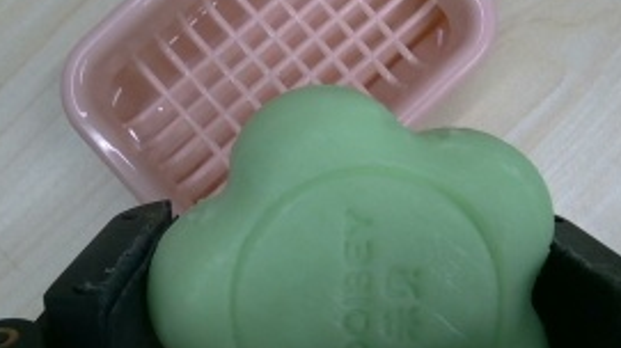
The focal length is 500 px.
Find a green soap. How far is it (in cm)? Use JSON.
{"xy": [342, 278], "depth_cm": 7.0}
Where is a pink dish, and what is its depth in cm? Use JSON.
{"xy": [283, 10], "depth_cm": 16.9}
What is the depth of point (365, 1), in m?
0.17
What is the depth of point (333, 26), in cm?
16.9
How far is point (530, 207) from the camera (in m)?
0.07
